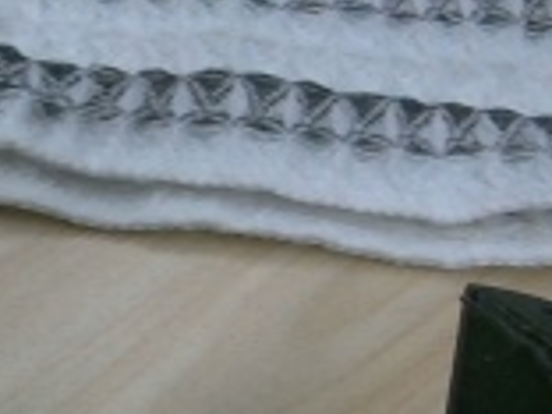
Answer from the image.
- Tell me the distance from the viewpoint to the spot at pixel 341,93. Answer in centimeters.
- 16.1 centimeters from the camera.
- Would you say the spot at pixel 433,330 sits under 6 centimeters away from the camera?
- No.
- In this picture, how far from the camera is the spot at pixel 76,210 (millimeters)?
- Somewhere near 134 millimeters.
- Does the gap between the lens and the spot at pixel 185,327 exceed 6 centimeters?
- Yes.
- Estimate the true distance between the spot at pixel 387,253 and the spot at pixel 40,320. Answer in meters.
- roughly 0.064 meters
